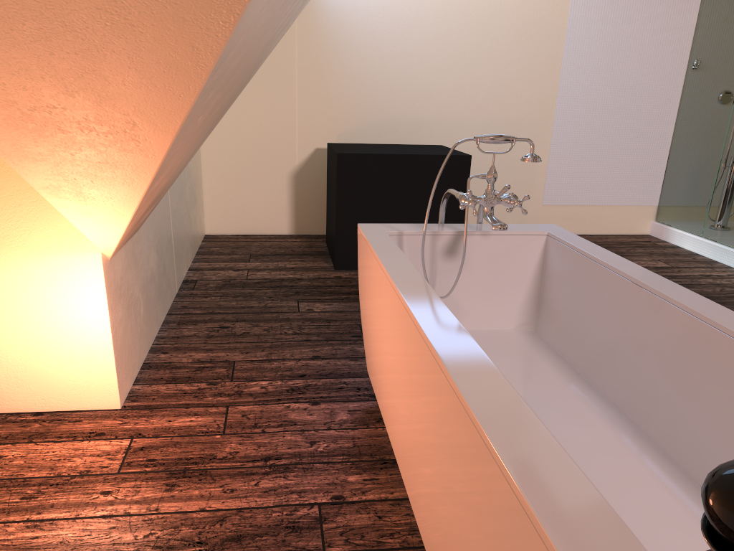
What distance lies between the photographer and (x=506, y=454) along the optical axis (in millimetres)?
910

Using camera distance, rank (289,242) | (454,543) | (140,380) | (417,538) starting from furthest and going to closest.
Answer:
(289,242)
(140,380)
(417,538)
(454,543)

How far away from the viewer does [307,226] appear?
524 centimetres

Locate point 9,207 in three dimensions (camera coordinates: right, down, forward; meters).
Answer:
(-1.14, -0.30, 2.03)

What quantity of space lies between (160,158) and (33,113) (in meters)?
0.27

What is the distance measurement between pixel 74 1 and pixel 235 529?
136 centimetres

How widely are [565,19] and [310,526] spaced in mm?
4602

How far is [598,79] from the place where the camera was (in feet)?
16.9

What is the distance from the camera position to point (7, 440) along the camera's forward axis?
2.13m

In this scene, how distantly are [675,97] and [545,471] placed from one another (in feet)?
17.5

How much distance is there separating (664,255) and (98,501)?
4478mm

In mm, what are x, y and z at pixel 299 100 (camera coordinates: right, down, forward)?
(-523, -1544, 4904)

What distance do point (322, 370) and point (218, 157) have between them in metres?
2.82

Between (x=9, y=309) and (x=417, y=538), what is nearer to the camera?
(x=417, y=538)

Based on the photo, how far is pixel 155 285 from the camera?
9.96ft

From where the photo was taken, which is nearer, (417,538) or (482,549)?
(482,549)

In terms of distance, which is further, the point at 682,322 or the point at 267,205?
the point at 267,205

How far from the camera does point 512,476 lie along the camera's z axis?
86 centimetres

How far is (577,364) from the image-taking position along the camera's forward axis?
210 cm

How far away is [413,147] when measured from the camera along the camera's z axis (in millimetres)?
4556

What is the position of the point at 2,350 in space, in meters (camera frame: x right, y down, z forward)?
(-1.27, 0.17, 2.21)

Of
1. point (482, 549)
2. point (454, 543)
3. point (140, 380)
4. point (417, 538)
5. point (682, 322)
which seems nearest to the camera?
point (482, 549)

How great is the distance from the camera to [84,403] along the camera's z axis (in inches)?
91.7
